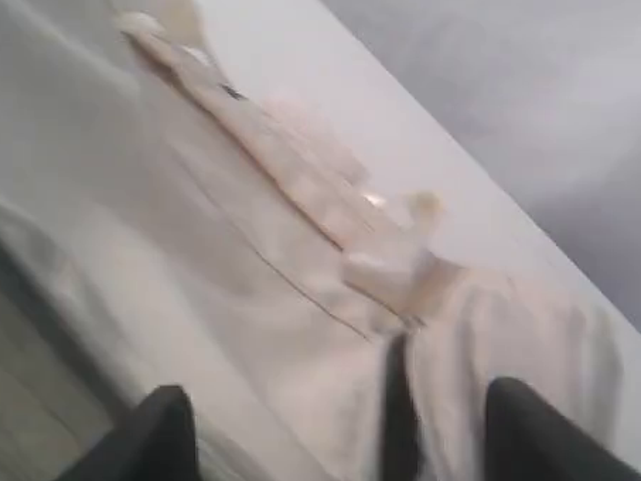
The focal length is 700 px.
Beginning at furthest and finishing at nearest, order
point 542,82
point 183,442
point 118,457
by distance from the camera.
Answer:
point 542,82 → point 183,442 → point 118,457

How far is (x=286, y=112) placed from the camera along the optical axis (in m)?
0.64

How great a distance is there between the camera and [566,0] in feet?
2.24

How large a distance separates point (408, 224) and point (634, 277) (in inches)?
9.99

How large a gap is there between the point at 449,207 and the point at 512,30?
8.62 inches

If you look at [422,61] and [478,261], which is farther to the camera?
[422,61]

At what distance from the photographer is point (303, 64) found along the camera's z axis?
0.71 m

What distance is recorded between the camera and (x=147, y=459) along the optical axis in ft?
0.34

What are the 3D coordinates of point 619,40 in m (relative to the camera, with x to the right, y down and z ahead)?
(0.278, -0.187, 0.655)

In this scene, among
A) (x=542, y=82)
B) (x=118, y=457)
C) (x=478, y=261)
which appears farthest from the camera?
(x=542, y=82)

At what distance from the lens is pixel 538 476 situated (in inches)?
4.01

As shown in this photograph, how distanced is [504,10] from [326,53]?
0.19 metres

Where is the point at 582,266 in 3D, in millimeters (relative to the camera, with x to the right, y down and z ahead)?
(275, 28, 733)

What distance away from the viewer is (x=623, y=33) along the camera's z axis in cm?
65.0

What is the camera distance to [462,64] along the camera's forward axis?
31.16 inches

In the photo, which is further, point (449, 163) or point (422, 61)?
point (422, 61)

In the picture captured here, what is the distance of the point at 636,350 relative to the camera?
24.76 inches

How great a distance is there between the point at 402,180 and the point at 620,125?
21.6 centimetres

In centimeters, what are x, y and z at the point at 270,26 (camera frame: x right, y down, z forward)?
(-5.1, -22.1, 72.5)

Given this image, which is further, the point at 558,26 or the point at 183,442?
the point at 558,26

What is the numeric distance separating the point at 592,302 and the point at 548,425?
1.956 feet

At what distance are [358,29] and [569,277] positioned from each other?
1.380ft

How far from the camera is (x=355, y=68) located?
742 mm
